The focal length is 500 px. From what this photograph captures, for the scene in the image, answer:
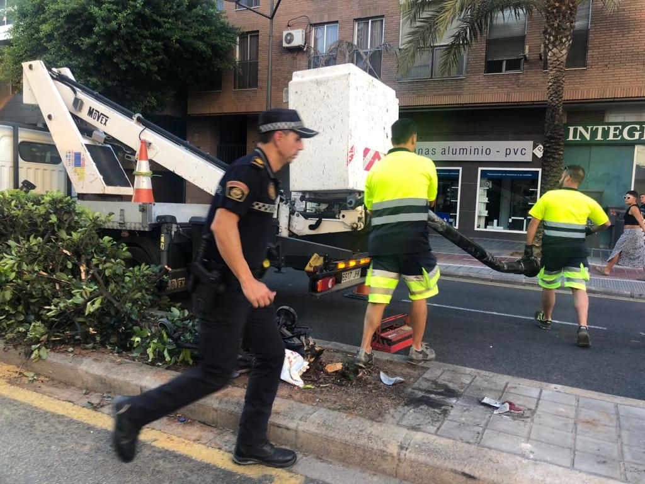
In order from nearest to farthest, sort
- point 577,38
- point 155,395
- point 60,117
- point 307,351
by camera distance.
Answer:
1. point 155,395
2. point 307,351
3. point 60,117
4. point 577,38

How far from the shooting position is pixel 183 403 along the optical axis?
2473mm

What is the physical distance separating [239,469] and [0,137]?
555 centimetres

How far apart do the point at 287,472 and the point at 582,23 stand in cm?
1557

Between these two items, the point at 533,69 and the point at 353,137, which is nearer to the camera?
the point at 353,137

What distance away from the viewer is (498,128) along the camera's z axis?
52.4 feet

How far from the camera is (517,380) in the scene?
377 centimetres

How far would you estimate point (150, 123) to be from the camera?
20.4 feet

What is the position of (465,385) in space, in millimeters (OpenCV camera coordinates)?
(1042, 1047, 3660)

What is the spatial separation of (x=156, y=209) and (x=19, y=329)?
1930 millimetres

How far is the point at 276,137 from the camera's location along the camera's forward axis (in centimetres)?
253

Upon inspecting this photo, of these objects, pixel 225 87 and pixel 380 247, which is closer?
pixel 380 247

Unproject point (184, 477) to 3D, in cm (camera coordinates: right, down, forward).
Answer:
(-73, 124, 265)

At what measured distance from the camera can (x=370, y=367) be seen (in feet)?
12.8

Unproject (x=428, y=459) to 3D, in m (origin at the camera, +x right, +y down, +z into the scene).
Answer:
(0.55, 1.14, 2.62)

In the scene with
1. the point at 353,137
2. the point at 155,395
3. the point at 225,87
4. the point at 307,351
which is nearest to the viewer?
the point at 155,395

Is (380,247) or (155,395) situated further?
(380,247)

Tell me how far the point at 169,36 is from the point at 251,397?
15008 millimetres

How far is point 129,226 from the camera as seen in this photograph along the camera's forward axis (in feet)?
18.2

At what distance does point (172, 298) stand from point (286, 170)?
4022 millimetres

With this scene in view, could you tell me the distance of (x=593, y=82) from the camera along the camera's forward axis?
1392 cm

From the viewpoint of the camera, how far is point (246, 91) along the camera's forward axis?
1855cm

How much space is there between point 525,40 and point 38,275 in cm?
1482
